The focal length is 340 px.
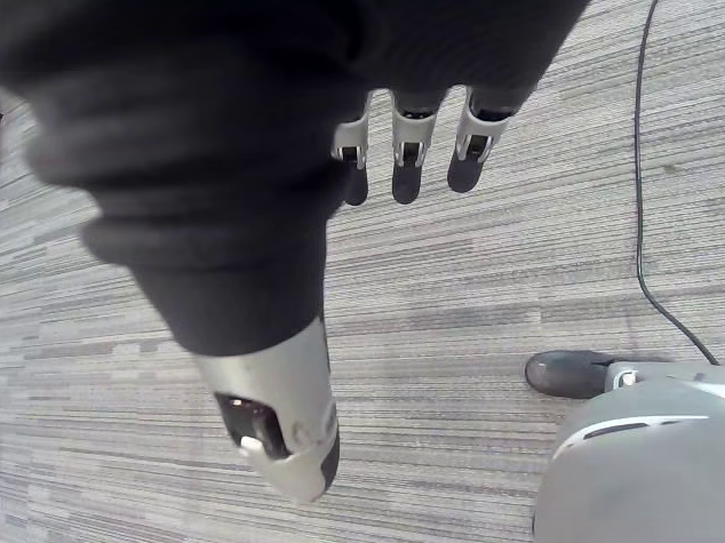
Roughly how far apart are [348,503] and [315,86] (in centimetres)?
67.7

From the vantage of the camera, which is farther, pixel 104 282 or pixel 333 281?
pixel 104 282

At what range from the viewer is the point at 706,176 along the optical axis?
1.631ft

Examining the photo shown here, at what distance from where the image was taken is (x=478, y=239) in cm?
59.3

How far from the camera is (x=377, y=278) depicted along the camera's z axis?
25.47 inches

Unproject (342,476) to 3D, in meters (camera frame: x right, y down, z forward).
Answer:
(-0.036, 0.360, 0.589)

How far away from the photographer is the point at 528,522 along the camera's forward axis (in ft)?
1.56

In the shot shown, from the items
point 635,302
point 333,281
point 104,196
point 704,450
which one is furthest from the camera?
point 333,281

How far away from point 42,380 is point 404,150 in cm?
141.6

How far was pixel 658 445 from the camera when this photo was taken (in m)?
0.17

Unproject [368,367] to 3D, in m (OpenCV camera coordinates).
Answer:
(0.011, 0.174, 0.613)

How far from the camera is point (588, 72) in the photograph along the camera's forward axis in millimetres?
590

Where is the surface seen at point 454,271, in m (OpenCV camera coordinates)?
(0.157, 0.001, 0.594)

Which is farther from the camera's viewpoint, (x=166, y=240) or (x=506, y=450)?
(x=506, y=450)

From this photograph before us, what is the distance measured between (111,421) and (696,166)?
1.30 meters

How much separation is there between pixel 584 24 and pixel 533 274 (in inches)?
17.83

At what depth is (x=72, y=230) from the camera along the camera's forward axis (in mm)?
1185

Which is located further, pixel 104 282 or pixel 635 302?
pixel 104 282

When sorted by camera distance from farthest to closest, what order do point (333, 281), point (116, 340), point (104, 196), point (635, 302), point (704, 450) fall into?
1. point (116, 340)
2. point (333, 281)
3. point (635, 302)
4. point (704, 450)
5. point (104, 196)

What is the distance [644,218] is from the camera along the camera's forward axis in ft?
1.68

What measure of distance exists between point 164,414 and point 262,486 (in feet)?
1.06

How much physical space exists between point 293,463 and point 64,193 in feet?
5.49

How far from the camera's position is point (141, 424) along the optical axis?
0.81 meters
